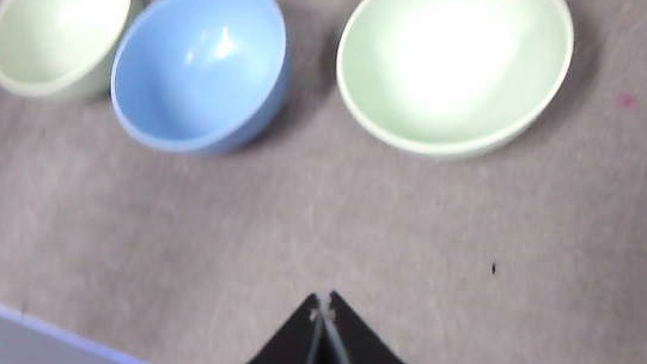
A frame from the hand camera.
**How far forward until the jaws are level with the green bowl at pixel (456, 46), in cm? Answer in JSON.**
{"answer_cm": 27.5}

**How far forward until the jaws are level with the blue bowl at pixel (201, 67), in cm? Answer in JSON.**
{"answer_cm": 33.2}

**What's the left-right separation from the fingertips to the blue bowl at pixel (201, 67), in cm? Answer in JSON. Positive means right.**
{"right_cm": -9.8}

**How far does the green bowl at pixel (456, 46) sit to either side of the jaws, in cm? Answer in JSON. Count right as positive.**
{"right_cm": 9.3}

